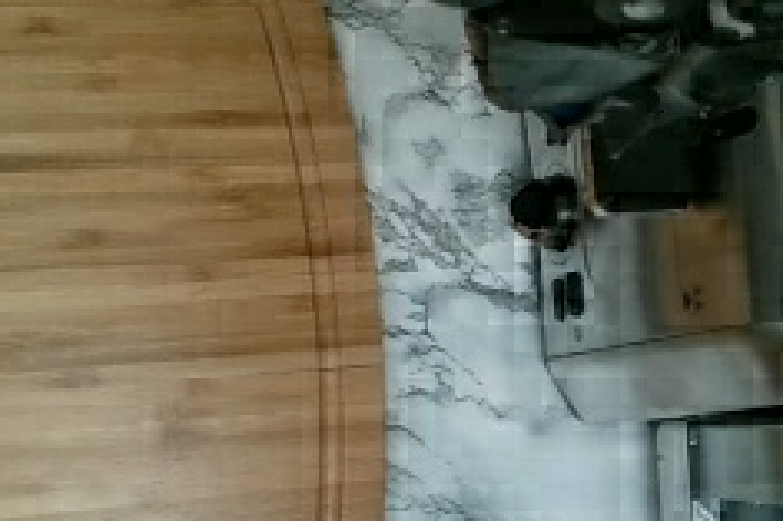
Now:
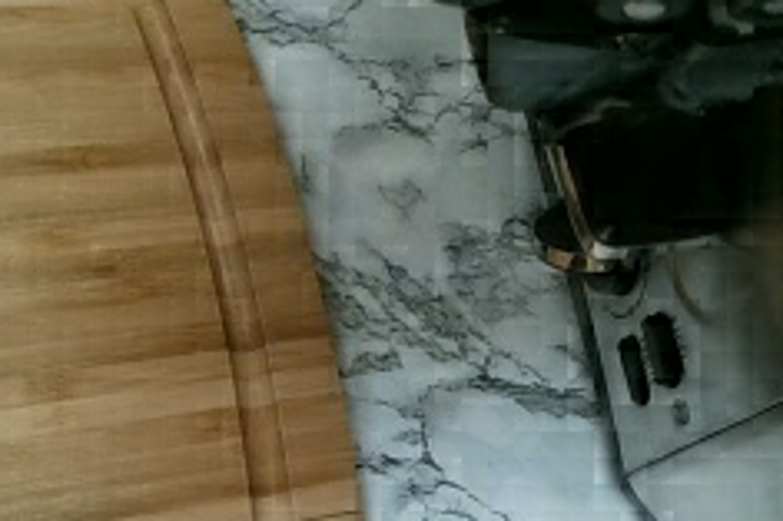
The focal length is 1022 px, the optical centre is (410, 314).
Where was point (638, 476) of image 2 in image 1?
[552, 362]
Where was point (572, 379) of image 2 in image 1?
[527, 287]
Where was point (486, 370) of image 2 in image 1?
[470, 276]
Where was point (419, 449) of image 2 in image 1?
[421, 325]
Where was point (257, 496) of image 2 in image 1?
[320, 349]
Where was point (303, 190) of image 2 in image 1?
[362, 142]
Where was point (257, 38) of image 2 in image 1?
[337, 22]
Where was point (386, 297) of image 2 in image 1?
[410, 221]
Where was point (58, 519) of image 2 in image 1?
[203, 353]
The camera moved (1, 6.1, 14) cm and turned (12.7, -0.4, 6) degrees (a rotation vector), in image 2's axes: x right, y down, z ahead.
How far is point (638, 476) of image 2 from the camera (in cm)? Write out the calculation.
In image 1: (552, 362)
Lens distortion: small
Corrected for the turn = (552, 362) rotated by (-12.7, 0.4, -6) degrees = (581, 579)
Parallax in y = 579 - 476 = 103 px
Pixels from centre = 579 - 314 = 265 px
Depth = (focal length * move down - pixels from centre * move ahead) / parallax = (1022 * 6.1 - 265 * 14) / 103 = (6234.2 - 3710) / 103 = 2524.2 / 103 = 24.5 cm
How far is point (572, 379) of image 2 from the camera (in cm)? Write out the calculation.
In image 1: (527, 287)
Lens distortion: small
Corrected for the turn = (527, 287) rotated by (-12.7, 0.4, -6) degrees = (545, 503)
Parallax in y = 503 - 379 = 124 px
Pixels from centre = 503 - 314 = 189 px
Depth = (focal length * move down - pixels from centre * move ahead) / parallax = (1022 * 6.1 - 189 * 14) / 124 = (6234.2 - 2646) / 124 = 3588.2 / 124 = 28.9 cm
